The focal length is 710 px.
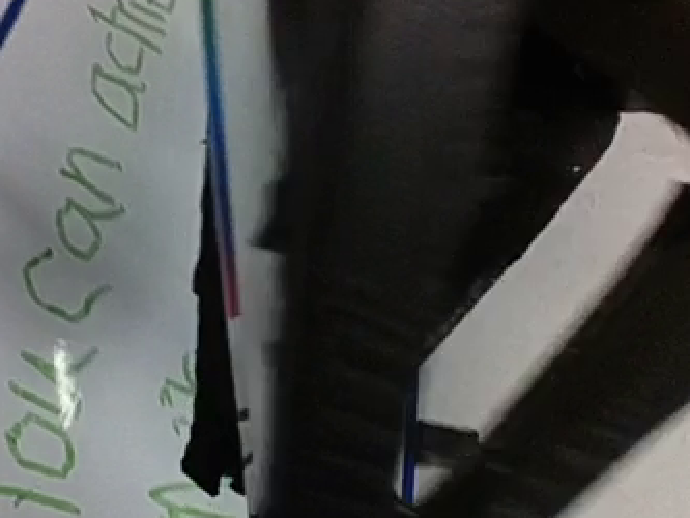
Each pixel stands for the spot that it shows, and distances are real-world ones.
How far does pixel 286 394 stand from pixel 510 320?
0.29 m

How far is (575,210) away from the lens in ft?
1.16

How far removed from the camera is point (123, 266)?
231 mm

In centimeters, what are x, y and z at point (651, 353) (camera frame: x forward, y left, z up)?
(6.0, -2.8, -0.8)

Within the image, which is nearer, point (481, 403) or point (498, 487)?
point (498, 487)

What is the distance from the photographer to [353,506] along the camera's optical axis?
0.06 metres

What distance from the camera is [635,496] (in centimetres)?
26.9

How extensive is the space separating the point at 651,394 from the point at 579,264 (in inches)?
11.34

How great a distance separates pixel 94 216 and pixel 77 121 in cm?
3.8

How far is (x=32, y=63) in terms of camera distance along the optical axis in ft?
0.77

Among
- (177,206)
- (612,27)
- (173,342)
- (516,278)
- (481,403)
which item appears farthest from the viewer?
(516,278)

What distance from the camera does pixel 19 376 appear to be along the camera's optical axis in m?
0.19

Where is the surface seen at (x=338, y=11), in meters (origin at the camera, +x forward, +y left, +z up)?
(0.045, 0.000, 0.016)

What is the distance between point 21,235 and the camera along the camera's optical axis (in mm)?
211

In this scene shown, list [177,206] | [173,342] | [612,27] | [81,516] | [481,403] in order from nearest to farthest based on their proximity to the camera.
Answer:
[612,27] < [81,516] < [173,342] < [177,206] < [481,403]

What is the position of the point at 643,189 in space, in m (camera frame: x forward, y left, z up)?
(0.347, -0.156, 0.037)

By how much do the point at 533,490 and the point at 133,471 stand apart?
172 mm

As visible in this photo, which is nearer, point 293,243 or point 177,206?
point 293,243

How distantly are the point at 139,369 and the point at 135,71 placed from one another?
12.0cm

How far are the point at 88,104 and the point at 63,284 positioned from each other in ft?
0.24

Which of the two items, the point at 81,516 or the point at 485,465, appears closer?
the point at 485,465

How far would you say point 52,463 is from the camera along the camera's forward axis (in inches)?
7.53

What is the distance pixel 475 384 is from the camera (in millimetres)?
318
